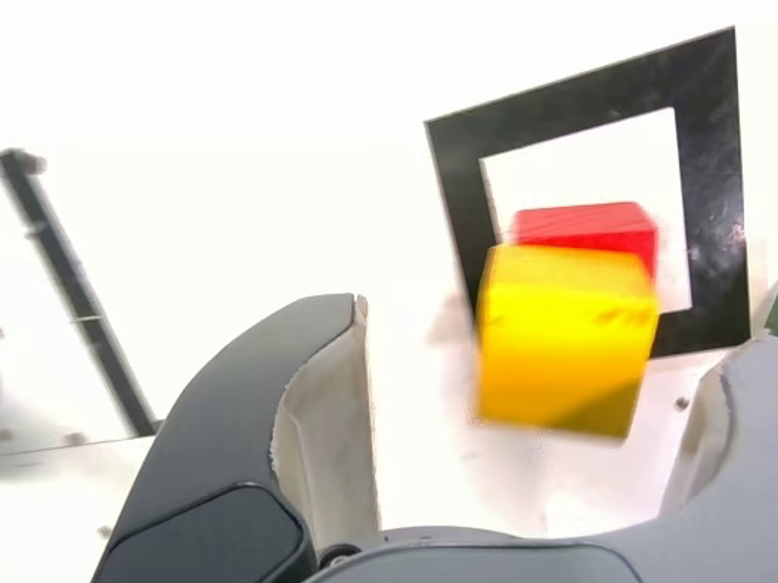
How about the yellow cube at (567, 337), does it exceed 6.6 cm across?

no

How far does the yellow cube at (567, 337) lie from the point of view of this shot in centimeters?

Measured from the camera, the yellow cube at (567, 337) is 14.1 cm away.

